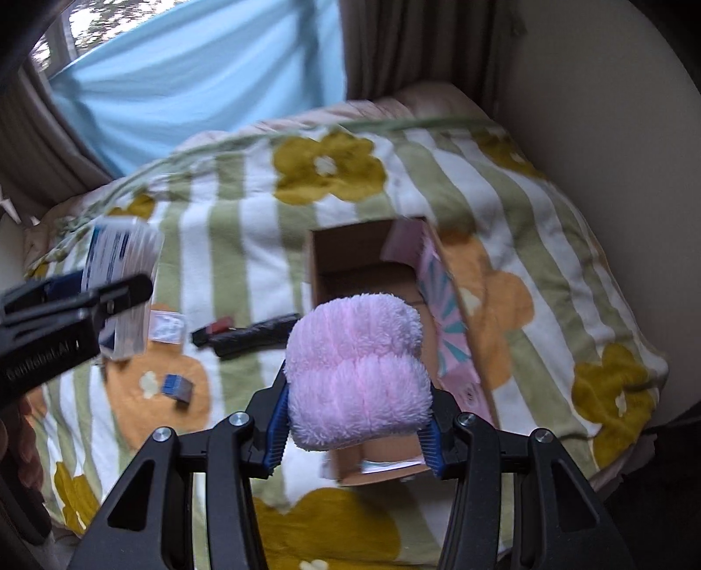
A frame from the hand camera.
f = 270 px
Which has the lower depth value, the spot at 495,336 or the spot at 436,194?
That's the spot at 495,336.
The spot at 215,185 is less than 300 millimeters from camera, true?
no
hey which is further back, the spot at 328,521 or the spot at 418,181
The spot at 418,181 is the farther one.
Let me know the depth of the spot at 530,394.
Maybe 314 millimeters.
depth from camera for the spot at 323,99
Maybe 744 millimeters.
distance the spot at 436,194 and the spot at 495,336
Roughly 263 millimeters.
